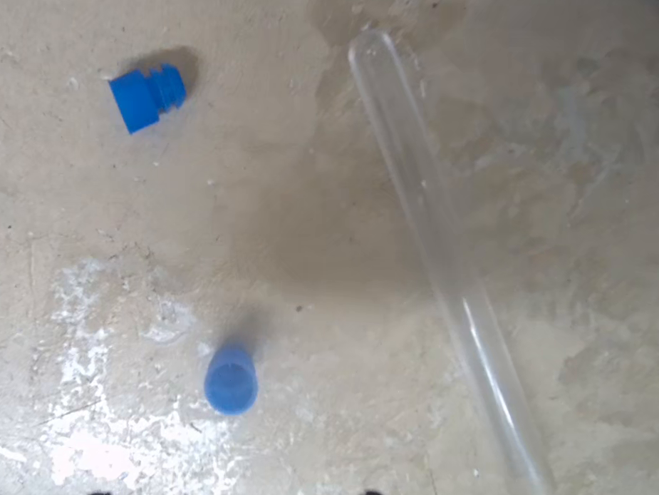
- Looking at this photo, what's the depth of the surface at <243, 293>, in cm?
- 15.8 centimetres
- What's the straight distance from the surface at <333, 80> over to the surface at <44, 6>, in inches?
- 3.7 inches
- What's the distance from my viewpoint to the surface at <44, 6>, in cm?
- 13.4 centimetres
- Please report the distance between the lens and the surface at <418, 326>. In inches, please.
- 6.8 inches
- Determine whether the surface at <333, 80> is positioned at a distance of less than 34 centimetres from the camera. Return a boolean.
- true
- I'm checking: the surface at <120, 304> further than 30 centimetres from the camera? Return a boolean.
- false
